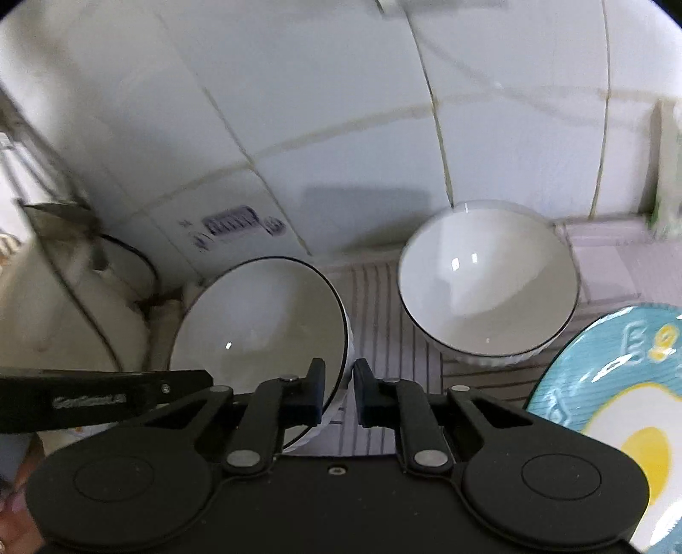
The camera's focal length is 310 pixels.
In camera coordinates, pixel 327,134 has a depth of 8.4 in.
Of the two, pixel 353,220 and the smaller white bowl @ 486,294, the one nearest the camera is the smaller white bowl @ 486,294.
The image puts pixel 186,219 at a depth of 11.5 in.
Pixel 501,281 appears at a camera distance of 8.9 in.
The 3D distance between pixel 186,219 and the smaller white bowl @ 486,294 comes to 11.2 in.
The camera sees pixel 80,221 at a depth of 9.1 in.
